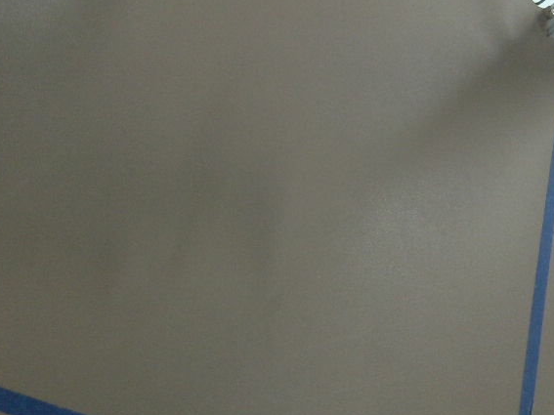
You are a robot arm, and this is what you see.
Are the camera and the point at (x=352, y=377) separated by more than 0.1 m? Yes
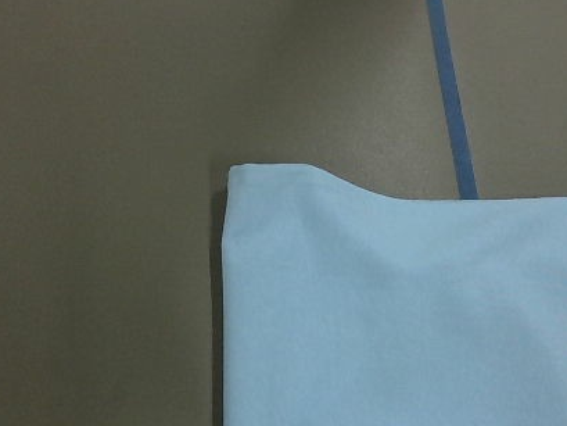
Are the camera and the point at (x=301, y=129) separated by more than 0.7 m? No
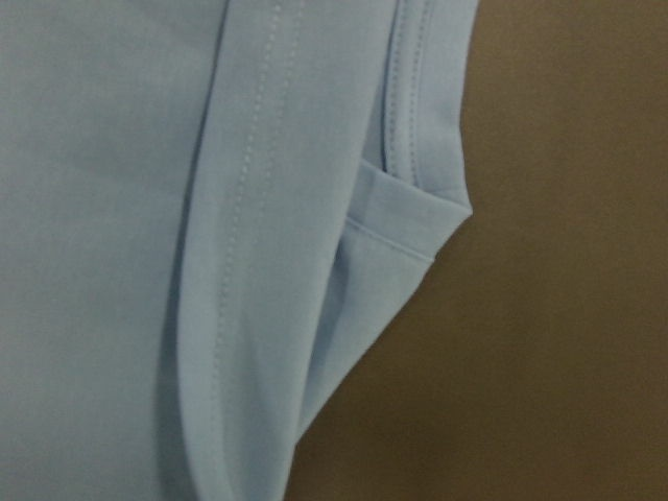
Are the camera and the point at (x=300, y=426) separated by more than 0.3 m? No
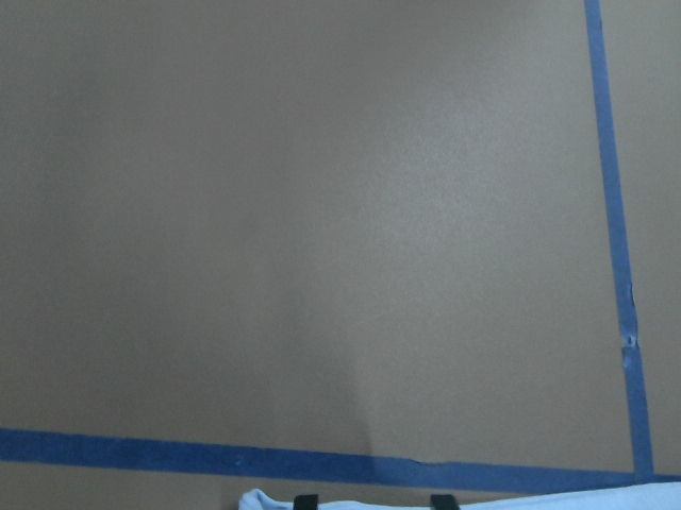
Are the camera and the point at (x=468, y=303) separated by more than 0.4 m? No
